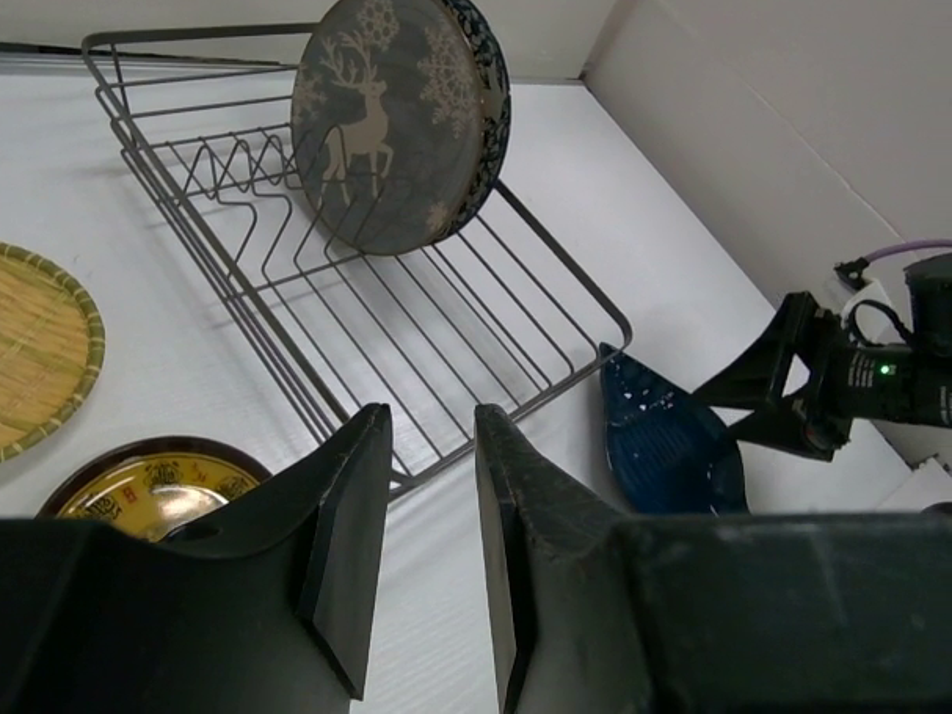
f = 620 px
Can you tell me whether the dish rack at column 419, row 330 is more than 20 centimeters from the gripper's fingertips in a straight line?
Yes
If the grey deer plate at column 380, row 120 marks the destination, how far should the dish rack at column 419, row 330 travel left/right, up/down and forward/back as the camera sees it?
3.0 centimeters to the left, 17.1 centimeters up, 4.2 centimeters back
